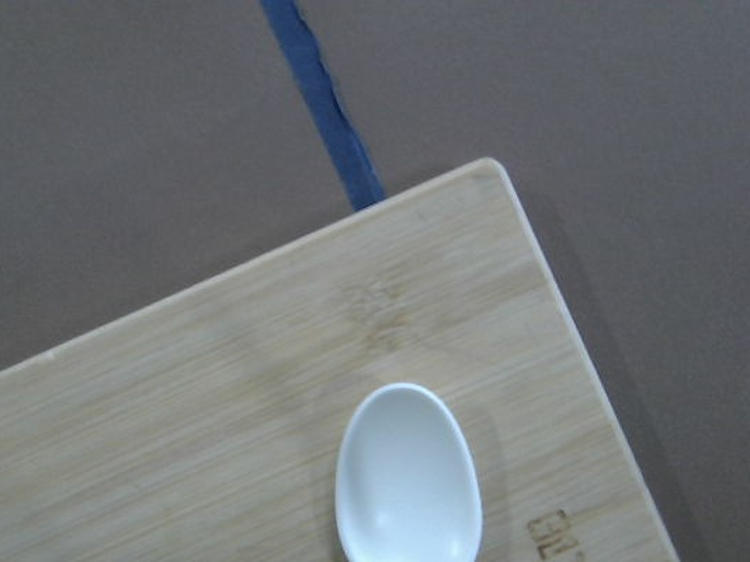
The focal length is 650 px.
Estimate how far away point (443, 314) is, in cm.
16.8
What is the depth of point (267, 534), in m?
0.167
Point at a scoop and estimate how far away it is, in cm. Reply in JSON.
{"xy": [409, 507], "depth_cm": 15.6}
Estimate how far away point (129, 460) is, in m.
0.167
